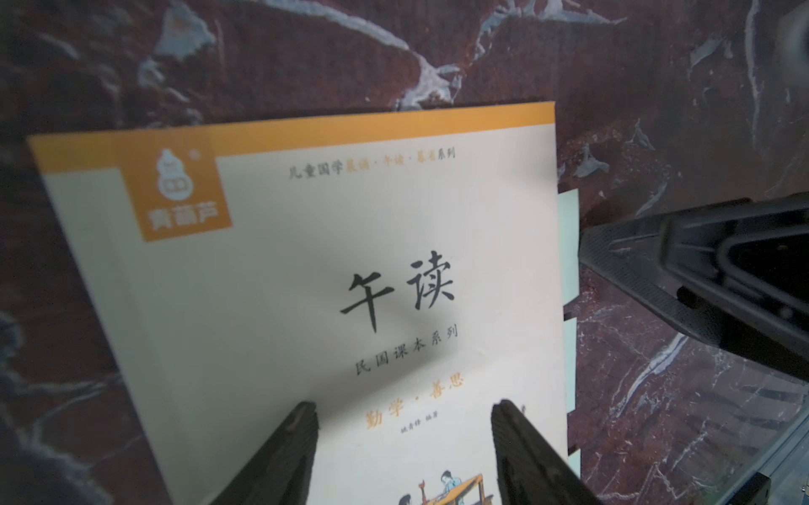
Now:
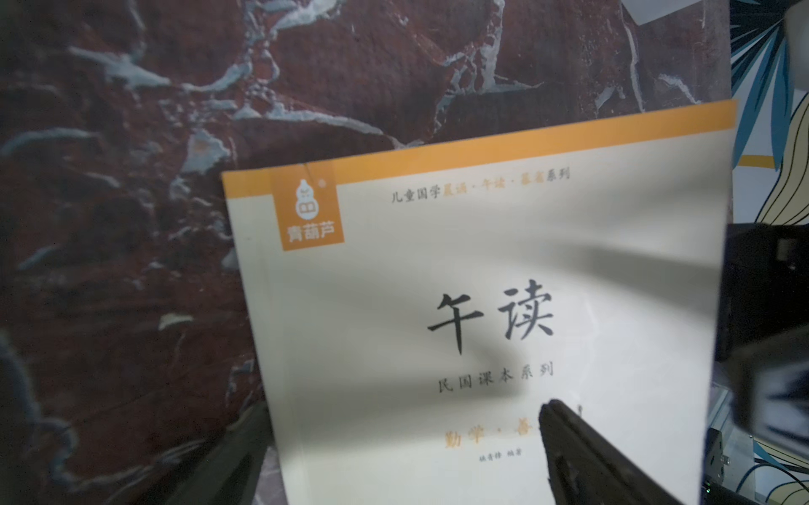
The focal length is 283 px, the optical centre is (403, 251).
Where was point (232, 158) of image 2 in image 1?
[217, 48]
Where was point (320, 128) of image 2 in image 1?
[329, 28]
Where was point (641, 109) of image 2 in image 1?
[750, 75]
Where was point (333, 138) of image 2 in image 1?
[345, 44]
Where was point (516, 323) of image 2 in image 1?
moved
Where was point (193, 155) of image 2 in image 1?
[169, 35]
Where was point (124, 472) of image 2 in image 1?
[74, 385]
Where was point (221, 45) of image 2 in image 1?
out of view
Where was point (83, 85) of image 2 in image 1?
out of view
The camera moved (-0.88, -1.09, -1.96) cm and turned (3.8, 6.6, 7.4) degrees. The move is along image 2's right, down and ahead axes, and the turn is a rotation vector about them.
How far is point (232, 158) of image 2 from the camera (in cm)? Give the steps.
Match in image 1: (217, 48)
Lens distortion: small, but non-square pixels can throw off triangulation
Estimated depth ≈ 9.2 cm
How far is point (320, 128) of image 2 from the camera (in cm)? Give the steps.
Match in image 1: (329, 28)
Lens distortion: small, but non-square pixels can throw off triangulation
Estimated depth ≈ 10.6 cm
